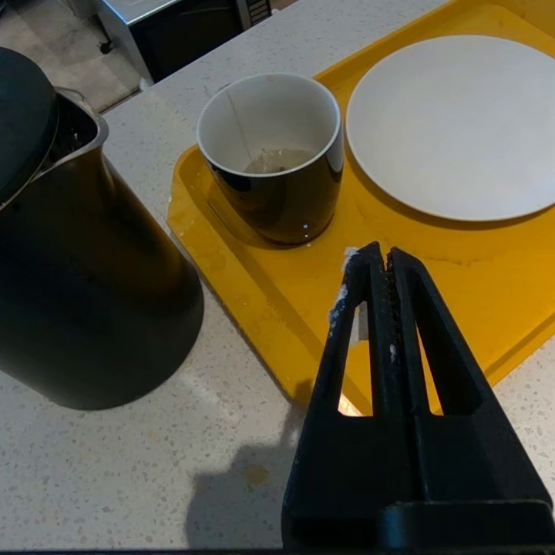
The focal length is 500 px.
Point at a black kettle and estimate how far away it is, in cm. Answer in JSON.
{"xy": [10, 253], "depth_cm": 20.1}
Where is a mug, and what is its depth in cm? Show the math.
Position in the image: (270, 116)
Edges: (270, 73), (270, 240)
Apparent size = 240 - 73 = 167 px
Actual size: about 11.0 cm
Depth = focal length * actual size / apparent size = 500 * 11.0 / 167 = 32.9 cm
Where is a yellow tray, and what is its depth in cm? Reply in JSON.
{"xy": [520, 270], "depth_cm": 35.6}
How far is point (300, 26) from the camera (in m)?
0.503
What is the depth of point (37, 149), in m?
0.194
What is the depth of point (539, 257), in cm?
36.0
